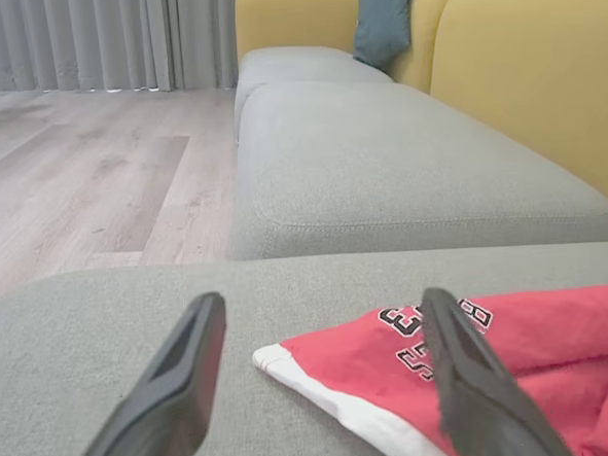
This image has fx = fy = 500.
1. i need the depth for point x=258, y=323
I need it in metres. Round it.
0.4 m.
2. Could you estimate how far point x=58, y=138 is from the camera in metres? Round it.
2.4 m.
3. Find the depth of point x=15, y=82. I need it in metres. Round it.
3.6 m.
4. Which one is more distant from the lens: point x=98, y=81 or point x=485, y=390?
Point x=98, y=81.
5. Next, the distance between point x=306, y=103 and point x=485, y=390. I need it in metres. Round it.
1.2 m.
